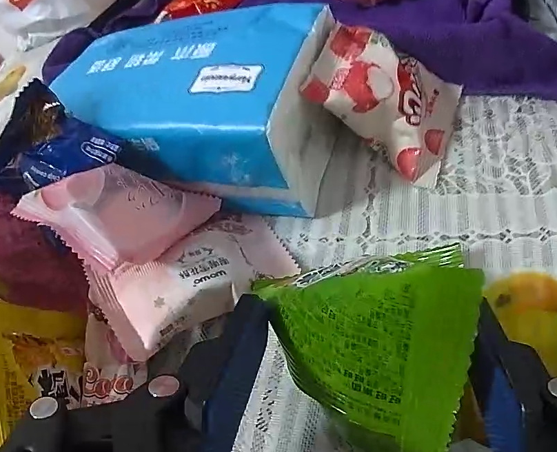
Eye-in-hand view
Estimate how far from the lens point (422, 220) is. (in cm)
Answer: 15.7
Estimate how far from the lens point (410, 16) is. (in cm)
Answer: 23.4
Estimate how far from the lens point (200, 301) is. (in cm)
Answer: 14.0
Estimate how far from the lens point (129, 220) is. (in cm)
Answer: 14.0
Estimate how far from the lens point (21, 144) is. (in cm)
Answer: 15.3
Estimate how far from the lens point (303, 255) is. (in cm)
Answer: 16.5
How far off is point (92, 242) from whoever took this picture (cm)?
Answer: 12.4
